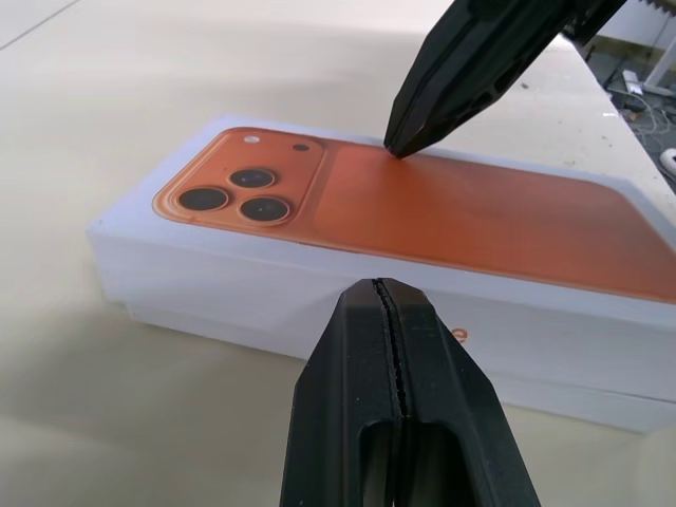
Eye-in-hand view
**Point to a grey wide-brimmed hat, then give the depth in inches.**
No grey wide-brimmed hat visible

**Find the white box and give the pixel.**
[592, 399]

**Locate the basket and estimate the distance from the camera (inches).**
No basket in view

